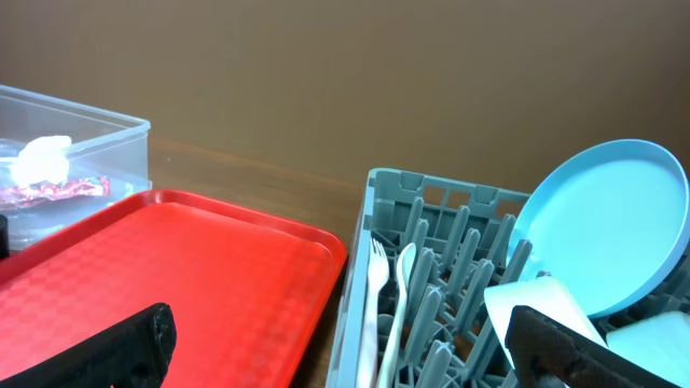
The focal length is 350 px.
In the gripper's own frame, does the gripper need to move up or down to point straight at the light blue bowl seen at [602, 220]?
down
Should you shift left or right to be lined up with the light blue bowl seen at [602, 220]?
right
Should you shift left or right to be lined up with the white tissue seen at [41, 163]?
left
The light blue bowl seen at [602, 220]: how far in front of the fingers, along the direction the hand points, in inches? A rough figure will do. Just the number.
9
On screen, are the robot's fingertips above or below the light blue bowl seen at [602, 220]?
below
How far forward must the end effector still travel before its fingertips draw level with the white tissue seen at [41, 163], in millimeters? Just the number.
246
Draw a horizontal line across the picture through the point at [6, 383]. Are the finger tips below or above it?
above
